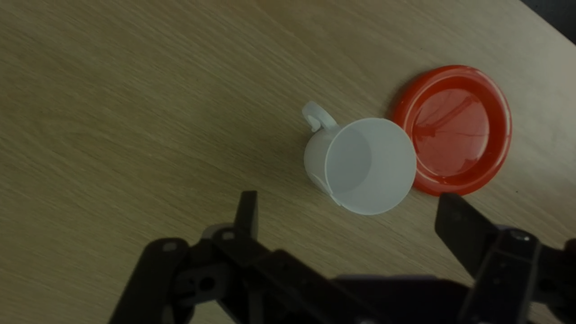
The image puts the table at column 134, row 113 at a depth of 29 centimetres.
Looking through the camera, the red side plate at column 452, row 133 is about 34 centimetres away.
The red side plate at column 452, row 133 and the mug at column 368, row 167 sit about 10 centimetres from each other.
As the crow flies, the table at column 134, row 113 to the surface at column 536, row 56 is 41 centimetres.
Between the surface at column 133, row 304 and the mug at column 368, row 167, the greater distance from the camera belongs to the mug at column 368, row 167.
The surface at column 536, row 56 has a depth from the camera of 35 centimetres.
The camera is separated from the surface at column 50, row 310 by 29 centimetres.
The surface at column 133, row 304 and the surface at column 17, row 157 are 27 centimetres apart.
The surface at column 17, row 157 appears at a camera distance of 27 centimetres.
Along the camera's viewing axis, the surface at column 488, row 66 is 34 centimetres out.
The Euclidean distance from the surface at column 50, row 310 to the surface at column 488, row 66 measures 48 centimetres.
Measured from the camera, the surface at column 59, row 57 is 27 centimetres away.
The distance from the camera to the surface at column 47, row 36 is 27 centimetres.
